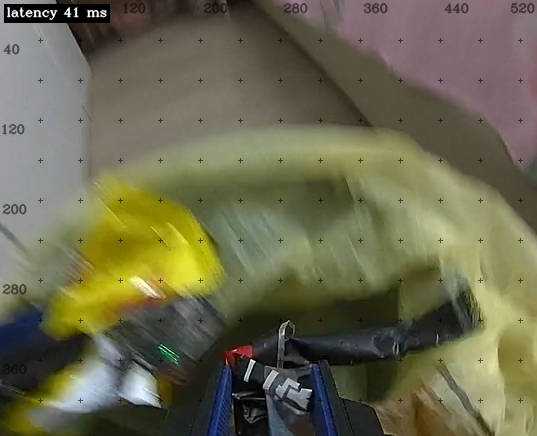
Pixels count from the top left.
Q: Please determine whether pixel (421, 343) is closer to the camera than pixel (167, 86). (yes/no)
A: Yes
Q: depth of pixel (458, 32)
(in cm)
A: 41.0
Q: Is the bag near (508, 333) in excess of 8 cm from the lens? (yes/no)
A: Yes
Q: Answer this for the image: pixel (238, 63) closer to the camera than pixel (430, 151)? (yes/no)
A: No
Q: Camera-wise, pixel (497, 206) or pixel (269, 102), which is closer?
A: pixel (497, 206)
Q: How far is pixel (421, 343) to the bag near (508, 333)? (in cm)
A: 3.4
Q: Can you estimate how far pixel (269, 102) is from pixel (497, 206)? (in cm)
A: 88.4
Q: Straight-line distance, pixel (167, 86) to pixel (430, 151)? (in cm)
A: 84.6
